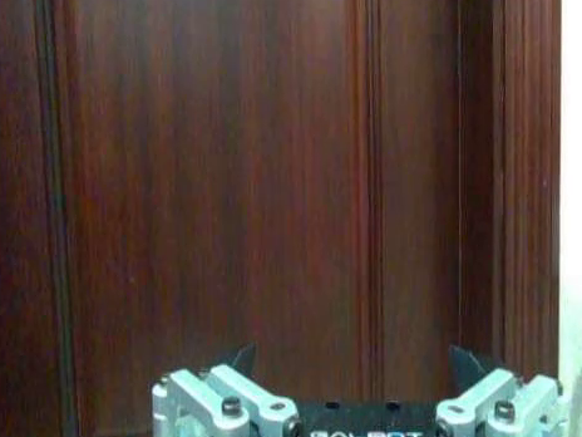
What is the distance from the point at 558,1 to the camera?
43.9 cm

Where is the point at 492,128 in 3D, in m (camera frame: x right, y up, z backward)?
(0.247, 0.082, -0.472)

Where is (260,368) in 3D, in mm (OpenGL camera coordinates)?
(-40, -158, -578)

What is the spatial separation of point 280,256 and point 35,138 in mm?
330

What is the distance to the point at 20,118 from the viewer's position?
0.550m

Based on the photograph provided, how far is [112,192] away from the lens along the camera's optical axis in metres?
0.561

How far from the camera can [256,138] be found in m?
0.562

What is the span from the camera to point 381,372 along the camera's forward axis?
1.904ft

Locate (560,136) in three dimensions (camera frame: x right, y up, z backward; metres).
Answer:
(0.317, 0.073, -0.446)

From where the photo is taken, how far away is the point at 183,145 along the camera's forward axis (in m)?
0.560

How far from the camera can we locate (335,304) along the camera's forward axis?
22.69 inches

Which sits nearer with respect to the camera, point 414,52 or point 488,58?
point 488,58

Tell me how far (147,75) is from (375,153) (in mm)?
315

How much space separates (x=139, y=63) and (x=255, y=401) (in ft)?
1.635

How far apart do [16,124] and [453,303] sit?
0.606 m

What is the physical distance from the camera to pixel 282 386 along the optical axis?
581 millimetres

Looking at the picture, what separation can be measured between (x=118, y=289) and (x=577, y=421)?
0.606m

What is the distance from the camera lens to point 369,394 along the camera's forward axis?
567mm

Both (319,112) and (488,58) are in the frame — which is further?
(319,112)

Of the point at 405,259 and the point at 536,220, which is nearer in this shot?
the point at 536,220

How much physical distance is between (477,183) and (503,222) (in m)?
0.059
